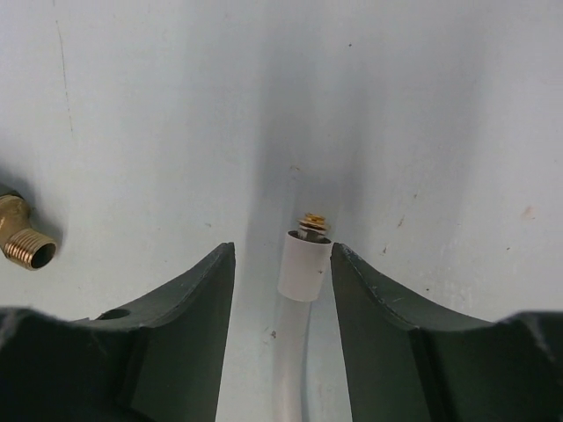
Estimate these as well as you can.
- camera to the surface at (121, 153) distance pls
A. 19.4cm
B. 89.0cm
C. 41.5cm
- A. 19.4cm
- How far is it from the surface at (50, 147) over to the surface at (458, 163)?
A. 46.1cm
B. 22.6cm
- B. 22.6cm
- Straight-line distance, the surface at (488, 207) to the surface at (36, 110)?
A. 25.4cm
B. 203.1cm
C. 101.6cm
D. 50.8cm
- A. 25.4cm
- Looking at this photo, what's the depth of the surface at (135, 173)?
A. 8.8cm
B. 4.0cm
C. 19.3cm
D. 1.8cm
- C. 19.3cm
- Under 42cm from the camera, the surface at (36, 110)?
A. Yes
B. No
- A. Yes
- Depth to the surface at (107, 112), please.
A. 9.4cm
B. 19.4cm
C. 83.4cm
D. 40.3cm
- B. 19.4cm
